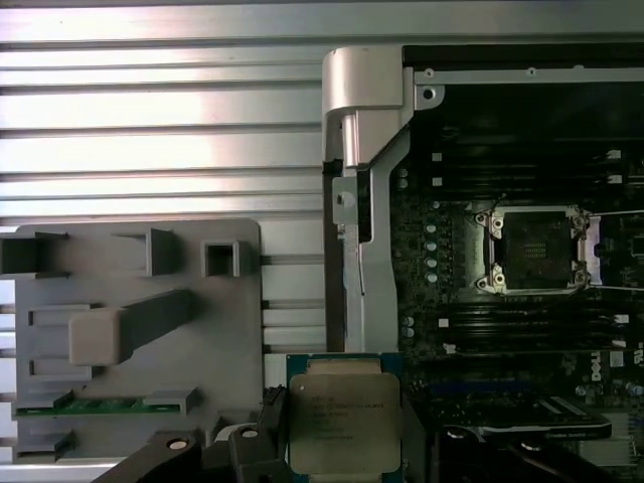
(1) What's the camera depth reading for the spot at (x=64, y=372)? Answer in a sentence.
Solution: From where the picture was taken, the spot at (x=64, y=372) is about 33.9 centimetres away.
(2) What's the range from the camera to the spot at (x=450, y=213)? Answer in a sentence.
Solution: The scene depth at the spot at (x=450, y=213) is 33.9 centimetres.
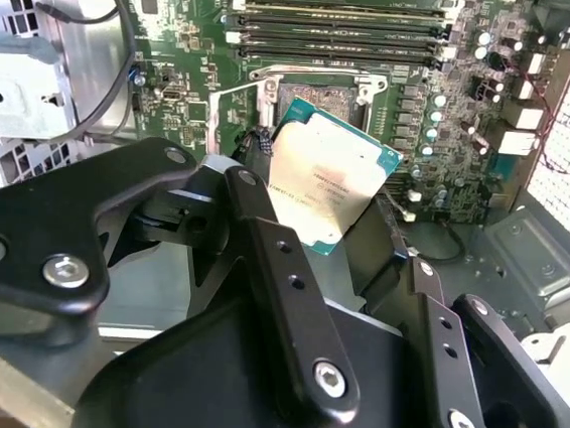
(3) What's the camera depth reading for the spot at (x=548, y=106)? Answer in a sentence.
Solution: From where the picture was taken, the spot at (x=548, y=106) is about 27.7 centimetres away.
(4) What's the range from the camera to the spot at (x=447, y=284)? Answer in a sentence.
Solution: The scene depth at the spot at (x=447, y=284) is 29.5 centimetres.
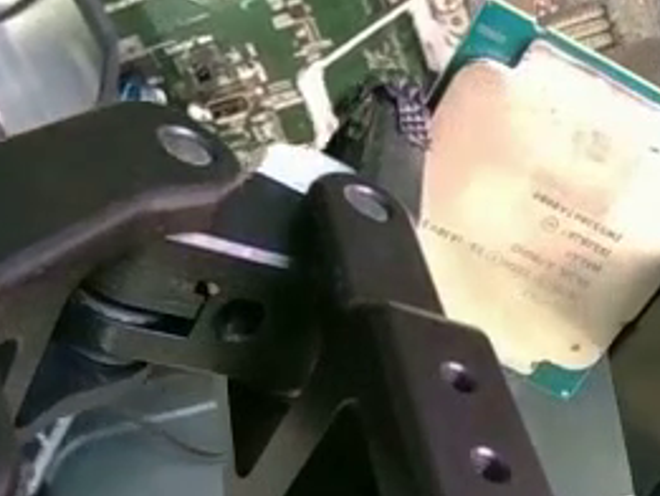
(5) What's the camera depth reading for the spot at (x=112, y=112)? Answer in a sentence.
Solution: From where the picture was taken, the spot at (x=112, y=112) is about 11.2 centimetres away.
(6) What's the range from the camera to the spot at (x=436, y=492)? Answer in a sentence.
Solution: The scene depth at the spot at (x=436, y=492) is 7.5 centimetres.
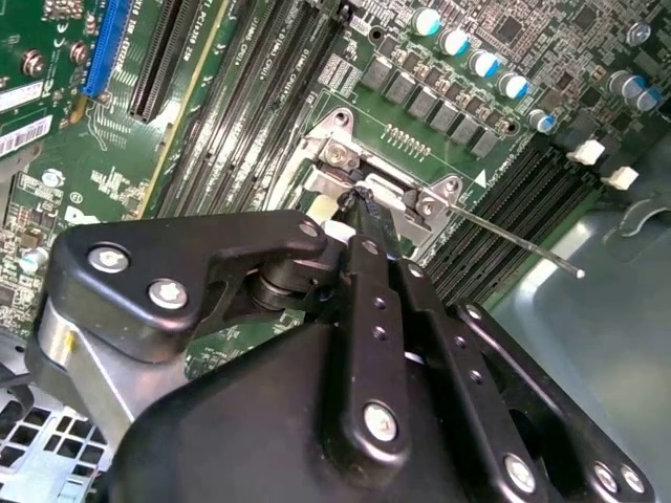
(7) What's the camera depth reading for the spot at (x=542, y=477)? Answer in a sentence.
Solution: From where the picture was taken, the spot at (x=542, y=477) is about 6.9 centimetres away.
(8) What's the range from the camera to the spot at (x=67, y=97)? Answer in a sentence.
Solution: The scene depth at the spot at (x=67, y=97) is 13.9 centimetres.
